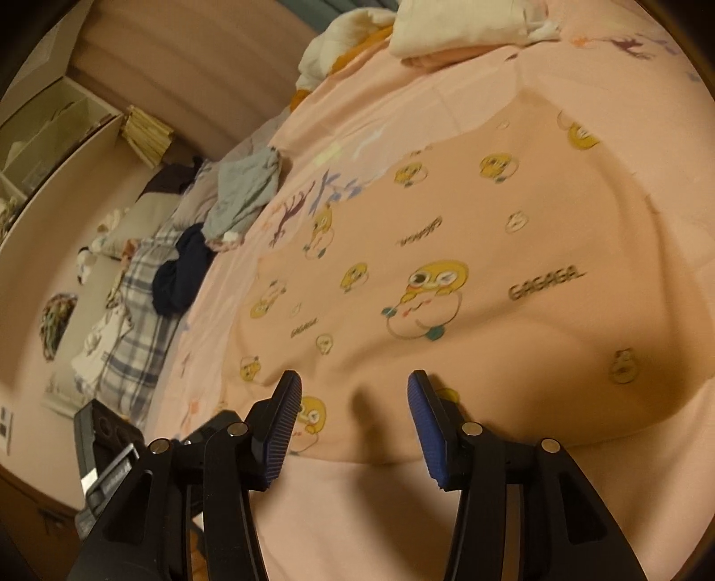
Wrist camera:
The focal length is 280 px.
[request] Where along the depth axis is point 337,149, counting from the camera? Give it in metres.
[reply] Around 0.422 m.
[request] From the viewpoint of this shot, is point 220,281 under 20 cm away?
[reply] No.
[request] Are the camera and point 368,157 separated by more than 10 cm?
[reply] Yes.
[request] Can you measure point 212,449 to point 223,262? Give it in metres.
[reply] It's about 0.639 m.
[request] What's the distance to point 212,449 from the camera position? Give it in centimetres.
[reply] 6.5 cm.
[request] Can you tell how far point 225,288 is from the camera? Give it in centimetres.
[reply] Roughly 48.4 cm from the viewpoint.
